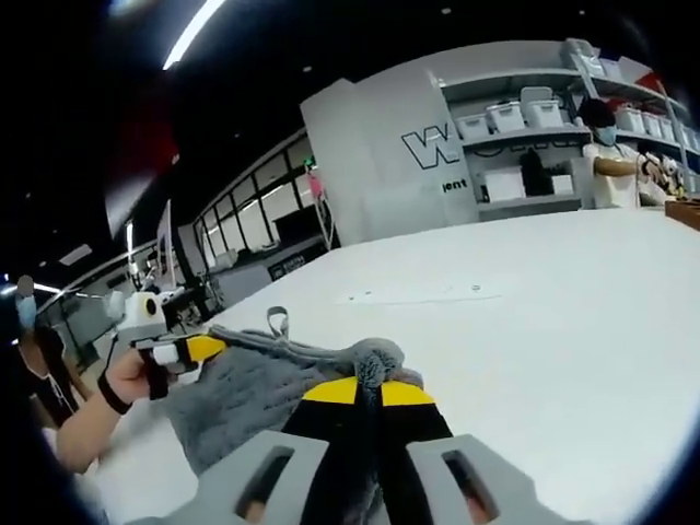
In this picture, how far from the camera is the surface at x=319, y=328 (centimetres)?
27 cm
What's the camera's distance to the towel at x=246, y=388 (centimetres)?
14 cm
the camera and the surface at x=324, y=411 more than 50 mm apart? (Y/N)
Y
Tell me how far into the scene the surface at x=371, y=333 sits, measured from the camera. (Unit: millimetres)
243 mm
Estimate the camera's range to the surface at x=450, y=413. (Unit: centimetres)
13 cm
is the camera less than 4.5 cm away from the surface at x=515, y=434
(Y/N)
N
